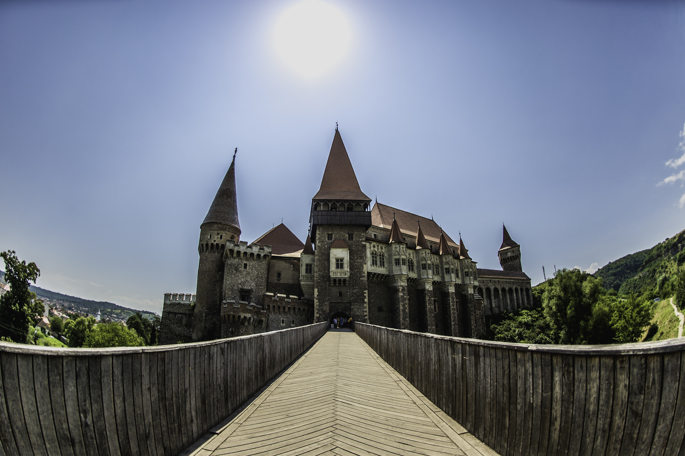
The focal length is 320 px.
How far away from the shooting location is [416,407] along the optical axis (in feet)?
16.7

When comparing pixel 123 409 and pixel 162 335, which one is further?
pixel 162 335

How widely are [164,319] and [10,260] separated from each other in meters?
15.4

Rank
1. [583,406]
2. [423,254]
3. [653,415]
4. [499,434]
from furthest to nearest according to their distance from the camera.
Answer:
[423,254], [499,434], [583,406], [653,415]

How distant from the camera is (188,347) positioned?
3.95 metres

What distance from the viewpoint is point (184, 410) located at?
3.71 metres

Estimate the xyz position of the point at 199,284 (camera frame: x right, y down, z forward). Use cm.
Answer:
(-1317, 521, 2948)

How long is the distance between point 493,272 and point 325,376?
47085 mm

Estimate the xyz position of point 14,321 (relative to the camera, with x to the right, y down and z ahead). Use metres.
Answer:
(-29.02, 8.23, 28.31)

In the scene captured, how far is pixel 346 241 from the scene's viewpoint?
30.8 meters

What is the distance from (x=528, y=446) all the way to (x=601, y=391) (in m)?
1.05

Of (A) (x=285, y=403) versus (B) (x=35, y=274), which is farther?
(B) (x=35, y=274)

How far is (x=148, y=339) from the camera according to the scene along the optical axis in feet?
169

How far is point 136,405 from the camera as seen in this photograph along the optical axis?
3057mm

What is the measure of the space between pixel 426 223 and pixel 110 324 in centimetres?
3832

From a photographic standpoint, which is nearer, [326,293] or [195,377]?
[195,377]

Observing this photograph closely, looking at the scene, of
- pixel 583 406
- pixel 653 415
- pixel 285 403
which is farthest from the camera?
pixel 285 403

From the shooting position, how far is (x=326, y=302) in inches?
1140

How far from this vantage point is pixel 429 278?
33.5 metres

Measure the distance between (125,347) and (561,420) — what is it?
12.7 ft

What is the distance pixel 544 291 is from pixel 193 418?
56.8 m

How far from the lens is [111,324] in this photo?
106 feet

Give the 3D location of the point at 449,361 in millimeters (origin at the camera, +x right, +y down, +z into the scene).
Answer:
(1646, 2055, 4914)
